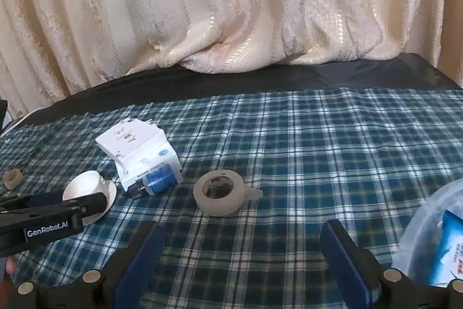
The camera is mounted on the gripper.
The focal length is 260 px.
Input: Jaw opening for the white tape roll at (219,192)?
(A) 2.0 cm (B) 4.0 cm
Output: B
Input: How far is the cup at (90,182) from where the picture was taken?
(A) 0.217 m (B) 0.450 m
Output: A
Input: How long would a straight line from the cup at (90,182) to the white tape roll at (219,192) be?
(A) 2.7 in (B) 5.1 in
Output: B
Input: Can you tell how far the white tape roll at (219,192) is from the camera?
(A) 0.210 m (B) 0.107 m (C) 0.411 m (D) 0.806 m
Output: A
